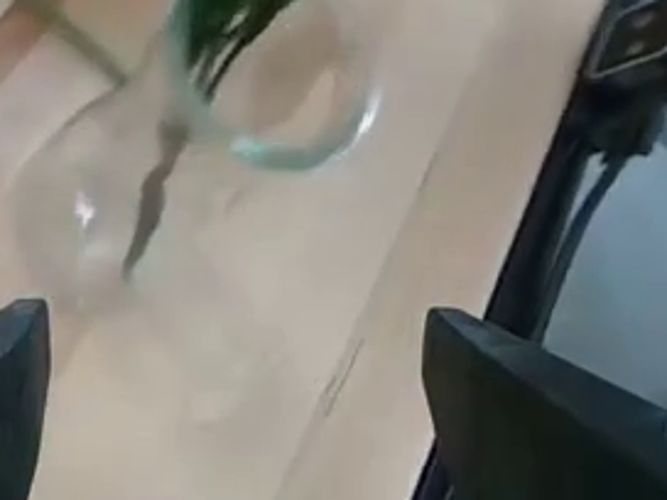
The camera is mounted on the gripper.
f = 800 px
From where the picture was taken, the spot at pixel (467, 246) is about 0.351 metres away.
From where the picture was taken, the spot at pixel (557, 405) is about 0.085 metres away.
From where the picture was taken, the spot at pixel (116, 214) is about 0.274 metres away.
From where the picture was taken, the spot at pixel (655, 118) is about 0.375 metres away.
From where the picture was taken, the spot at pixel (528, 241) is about 0.369 metres away.
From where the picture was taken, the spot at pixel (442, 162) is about 0.354 metres away.
